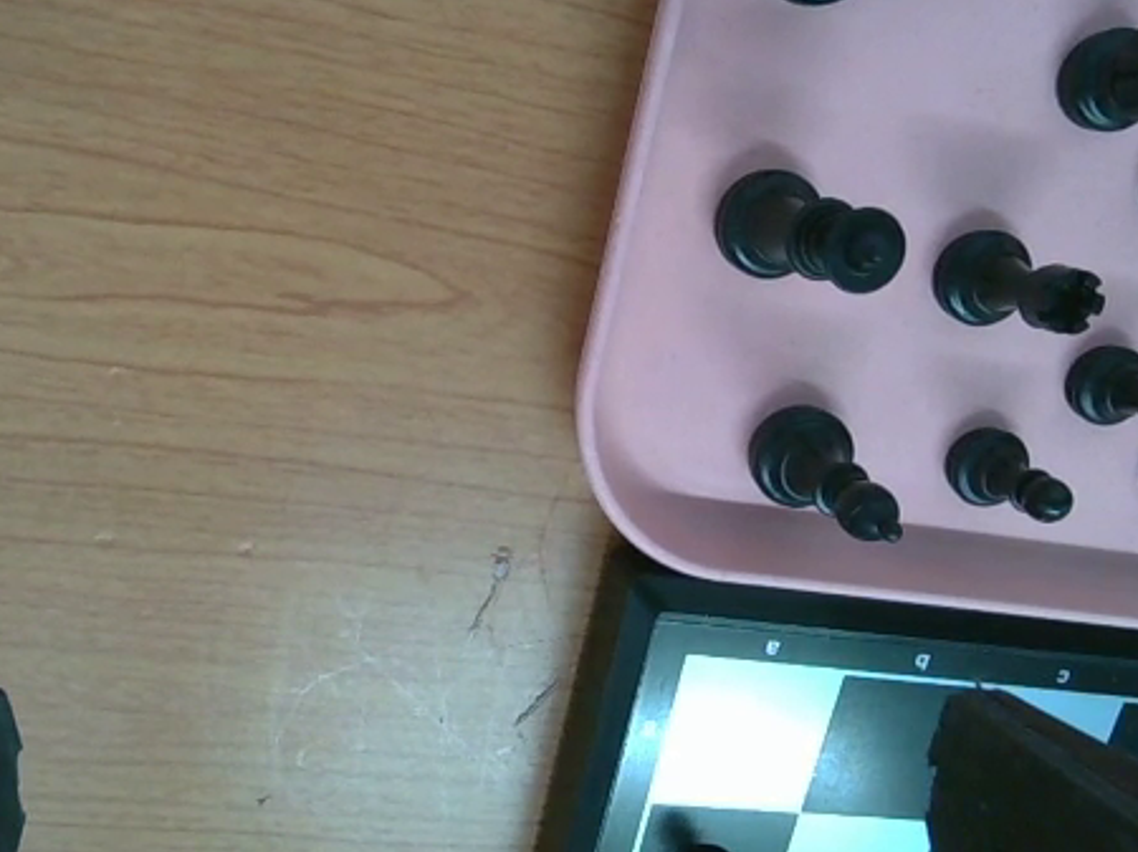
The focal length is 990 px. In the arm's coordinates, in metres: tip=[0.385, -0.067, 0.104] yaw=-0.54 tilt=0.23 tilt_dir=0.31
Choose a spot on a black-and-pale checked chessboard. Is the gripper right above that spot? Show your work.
Black-and-pale checked chessboard: pixel (777, 734)
Going straight down, the gripper lands at: (399, 459)
Error right in the picture: about 0.070 m
Error up in the picture: about -0.055 m
Picture right, in the arm's axes = (cos(yaw), sin(yaw)) = (cos(-0.54), sin(-0.54)) = (0.858, -0.514)
Picture up, in the arm's axes = (-sin(yaw), cos(yaw)) = (0.514, 0.858)
Move = error right * picture right + error up * picture up = 0.070 * (0.858, -0.514) + (-0.055) * (0.514, 0.858) = (0.032, -0.083) m
Target = tip + move = (0.385, -0.067) + (0.032, -0.083) = (0.417, -0.150) m
Distance to move = sqrt(0.032^2 + (-0.083)^2) = 0.089 m
Lined up (within 0.02 m)? 0.089 >= 0.02, so no
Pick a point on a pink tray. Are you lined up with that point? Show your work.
Pink tray: pixel (909, 94)
Going straight down, the gripper lands at: (399, 459)
Error right in the picture: about 0.090 m
Error up in the picture: about 0.064 m
Picture right, in the arm's axes = (cos(yaw), sin(yaw)) = (cos(-0.54), sin(-0.54)) = (0.858, -0.514)
Picture up, in the arm's axes = (-sin(yaw), cos(yaw)) = (0.514, 0.858)
Move = error right * picture right + error up * picture up = 0.090 * (0.858, -0.514) + 0.064 * (0.514, 0.858) = (0.110, 0.009) m
Target = tip + move = (0.385, -0.067) + (0.110, 0.009) = (0.495, -0.058) m
Distance to move = sqrt(0.110^2 + 0.009^2) = 0.110 m
Lined up (within 0.02 m)? 0.110 >= 0.02, so no
